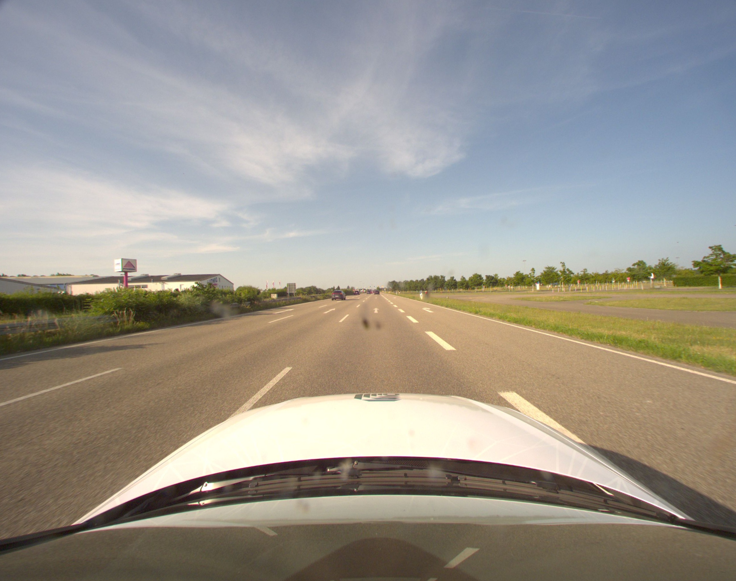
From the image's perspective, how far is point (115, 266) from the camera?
147ft

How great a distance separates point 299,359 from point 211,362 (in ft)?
6.20

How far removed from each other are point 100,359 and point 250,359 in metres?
3.61

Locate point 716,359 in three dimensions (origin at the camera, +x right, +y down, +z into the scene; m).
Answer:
(6.39, 1.29, 5.12)

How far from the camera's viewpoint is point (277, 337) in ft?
29.7

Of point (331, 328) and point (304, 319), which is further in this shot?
point (304, 319)

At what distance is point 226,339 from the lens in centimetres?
884

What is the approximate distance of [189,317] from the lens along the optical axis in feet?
46.5

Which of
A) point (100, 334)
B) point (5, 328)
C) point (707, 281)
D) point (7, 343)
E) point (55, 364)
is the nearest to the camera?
point (55, 364)

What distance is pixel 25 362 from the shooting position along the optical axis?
6.12 m

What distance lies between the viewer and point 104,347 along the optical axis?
7768 millimetres

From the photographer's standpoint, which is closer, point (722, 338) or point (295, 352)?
point (295, 352)

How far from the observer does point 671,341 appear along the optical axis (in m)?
7.44

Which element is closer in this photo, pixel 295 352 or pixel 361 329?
pixel 295 352

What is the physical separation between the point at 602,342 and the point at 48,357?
14009 millimetres

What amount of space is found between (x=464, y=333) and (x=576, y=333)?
3.26 meters

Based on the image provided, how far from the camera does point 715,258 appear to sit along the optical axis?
127ft

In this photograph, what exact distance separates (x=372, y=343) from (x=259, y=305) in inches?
713

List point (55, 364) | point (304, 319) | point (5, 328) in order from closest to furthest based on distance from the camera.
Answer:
point (55, 364)
point (5, 328)
point (304, 319)

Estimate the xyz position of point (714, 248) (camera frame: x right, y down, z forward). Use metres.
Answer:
(48.87, -5.78, 39.38)

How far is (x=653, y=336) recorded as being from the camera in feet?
27.5

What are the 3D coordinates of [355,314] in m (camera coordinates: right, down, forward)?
(-1.15, 1.60, 17.66)

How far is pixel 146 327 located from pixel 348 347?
30.5ft
